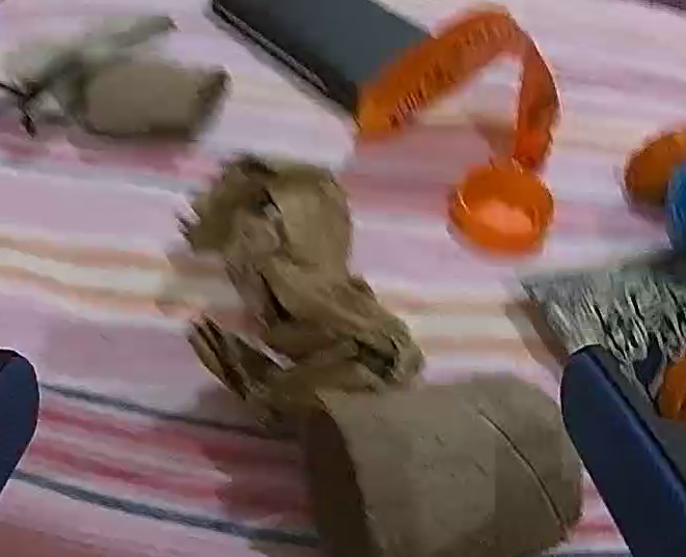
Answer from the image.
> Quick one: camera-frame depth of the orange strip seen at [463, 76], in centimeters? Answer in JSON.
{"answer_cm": 28.2}
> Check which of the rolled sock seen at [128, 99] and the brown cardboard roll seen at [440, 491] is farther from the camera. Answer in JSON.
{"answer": "rolled sock"}
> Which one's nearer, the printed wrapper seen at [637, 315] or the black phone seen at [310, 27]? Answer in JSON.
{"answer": "printed wrapper"}
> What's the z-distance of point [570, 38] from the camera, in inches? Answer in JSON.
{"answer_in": 14.7}
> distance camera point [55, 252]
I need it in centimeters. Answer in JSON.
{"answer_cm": 21.3}
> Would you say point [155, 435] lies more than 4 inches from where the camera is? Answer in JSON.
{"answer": true}
